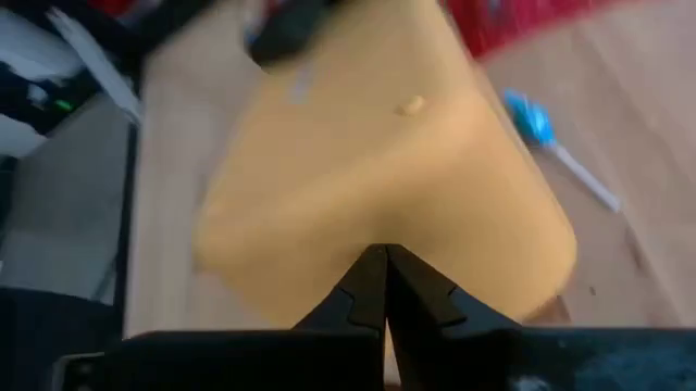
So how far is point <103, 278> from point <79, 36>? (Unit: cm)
30.7 cm
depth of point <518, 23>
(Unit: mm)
248 mm
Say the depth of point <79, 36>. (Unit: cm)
44.5 cm
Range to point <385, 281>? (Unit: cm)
7.9 cm
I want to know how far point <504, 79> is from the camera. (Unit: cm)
24.3 cm
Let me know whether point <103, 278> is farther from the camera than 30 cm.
yes
